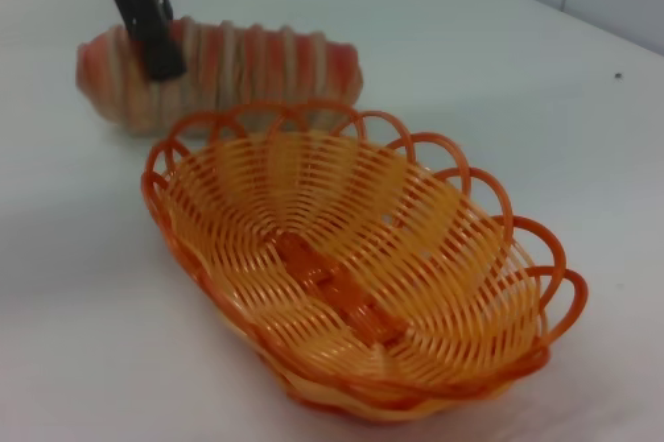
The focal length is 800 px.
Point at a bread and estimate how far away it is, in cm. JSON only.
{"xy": [260, 66], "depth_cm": 38.5}
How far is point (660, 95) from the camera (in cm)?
48.2
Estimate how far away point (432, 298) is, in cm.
29.0
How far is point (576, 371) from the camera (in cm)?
27.6
